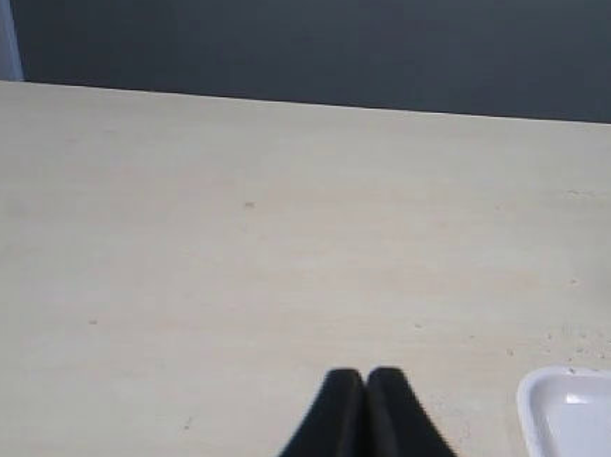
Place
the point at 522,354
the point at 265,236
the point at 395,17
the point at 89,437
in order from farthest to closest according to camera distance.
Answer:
the point at 395,17 → the point at 265,236 → the point at 522,354 → the point at 89,437

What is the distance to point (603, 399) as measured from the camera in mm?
373

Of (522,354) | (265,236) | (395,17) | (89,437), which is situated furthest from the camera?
(395,17)

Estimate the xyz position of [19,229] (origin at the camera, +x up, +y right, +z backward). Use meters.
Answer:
(-0.001, -0.192, -0.488)

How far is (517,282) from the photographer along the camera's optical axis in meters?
0.47

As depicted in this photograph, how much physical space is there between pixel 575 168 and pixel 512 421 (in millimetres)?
330

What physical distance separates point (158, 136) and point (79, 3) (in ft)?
1.14

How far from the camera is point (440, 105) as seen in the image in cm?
91.6

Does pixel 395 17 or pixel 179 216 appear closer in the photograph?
pixel 179 216

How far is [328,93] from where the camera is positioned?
92.5 cm

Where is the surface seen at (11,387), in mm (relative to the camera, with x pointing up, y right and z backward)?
(-81, -148, -367)

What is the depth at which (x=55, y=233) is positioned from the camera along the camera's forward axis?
487 millimetres

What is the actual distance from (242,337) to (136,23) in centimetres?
59.6

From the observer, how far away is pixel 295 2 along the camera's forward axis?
855mm

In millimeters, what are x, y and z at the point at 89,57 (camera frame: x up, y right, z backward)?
(217, -272, -911)

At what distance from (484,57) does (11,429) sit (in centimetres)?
71.8

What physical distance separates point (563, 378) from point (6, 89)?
1.860 ft

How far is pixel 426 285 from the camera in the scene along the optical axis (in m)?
0.46

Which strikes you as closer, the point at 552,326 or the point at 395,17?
the point at 552,326

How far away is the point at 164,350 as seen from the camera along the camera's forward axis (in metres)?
0.39

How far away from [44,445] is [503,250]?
0.32 meters

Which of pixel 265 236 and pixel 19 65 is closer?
pixel 265 236

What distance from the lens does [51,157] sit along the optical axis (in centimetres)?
57.7
